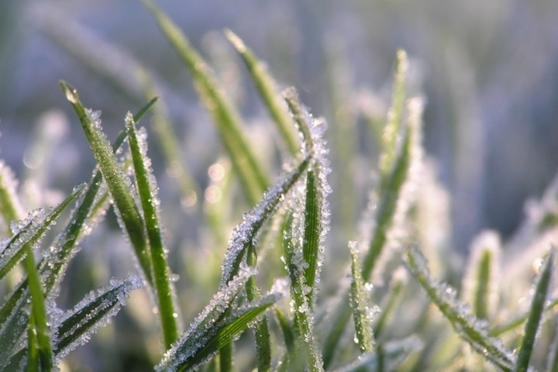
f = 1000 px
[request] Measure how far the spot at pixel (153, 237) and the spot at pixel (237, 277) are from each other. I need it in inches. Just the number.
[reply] 0.6
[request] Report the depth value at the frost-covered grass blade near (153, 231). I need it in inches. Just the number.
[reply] 5.4
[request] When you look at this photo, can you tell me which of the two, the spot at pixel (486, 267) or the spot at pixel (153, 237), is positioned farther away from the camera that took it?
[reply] spot at pixel (486, 267)
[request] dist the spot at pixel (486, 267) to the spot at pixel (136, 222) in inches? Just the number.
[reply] 2.5
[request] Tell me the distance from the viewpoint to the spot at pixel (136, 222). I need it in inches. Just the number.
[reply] 5.4
